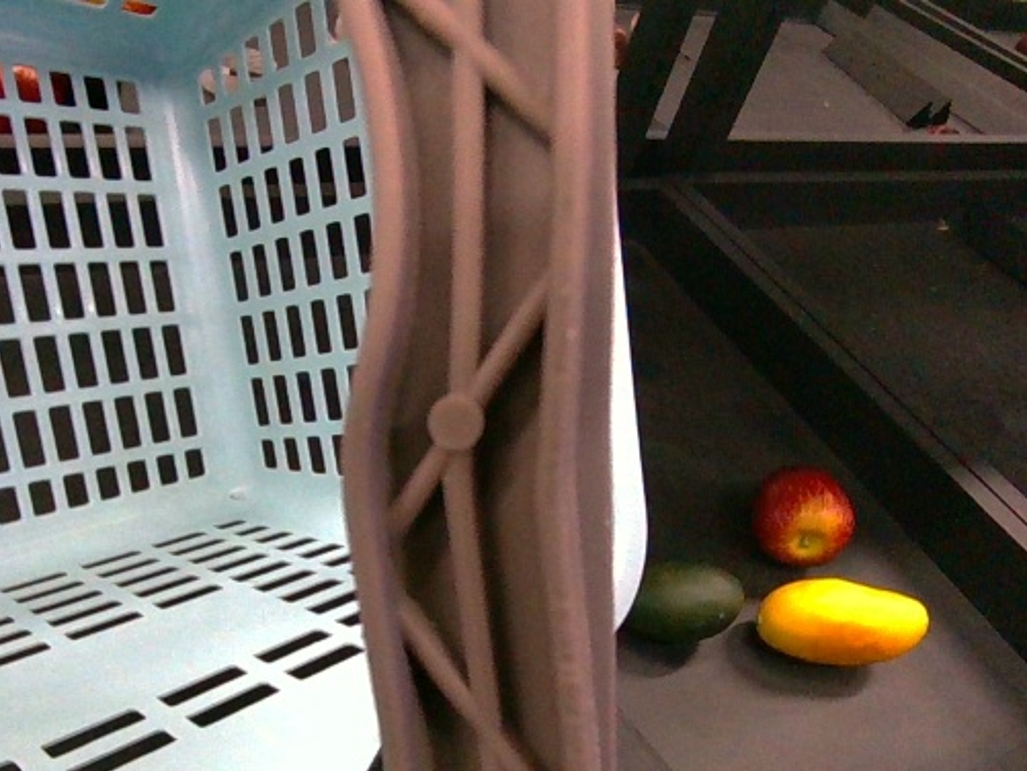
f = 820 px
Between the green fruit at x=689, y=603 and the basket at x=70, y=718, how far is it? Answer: About 18.9 inches, straight-line.
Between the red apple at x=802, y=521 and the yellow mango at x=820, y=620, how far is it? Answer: About 4.0 inches, straight-line.
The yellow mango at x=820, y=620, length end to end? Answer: close to 4.8 inches
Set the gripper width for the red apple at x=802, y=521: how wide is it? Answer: That'd be about 3.2 inches.
